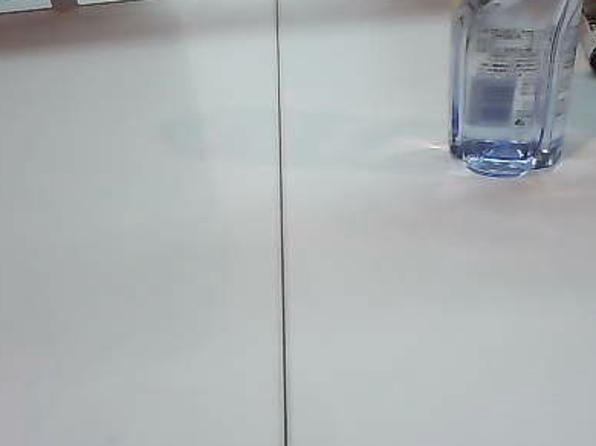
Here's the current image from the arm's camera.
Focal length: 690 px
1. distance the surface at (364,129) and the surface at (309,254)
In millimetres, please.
124 millimetres.
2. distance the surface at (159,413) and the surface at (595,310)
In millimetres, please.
181 millimetres.
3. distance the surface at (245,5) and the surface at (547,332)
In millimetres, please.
456 millimetres.
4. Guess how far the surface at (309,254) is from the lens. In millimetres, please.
336 millimetres.
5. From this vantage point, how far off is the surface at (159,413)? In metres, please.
0.267 metres.
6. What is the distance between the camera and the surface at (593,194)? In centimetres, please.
35.1 centimetres.
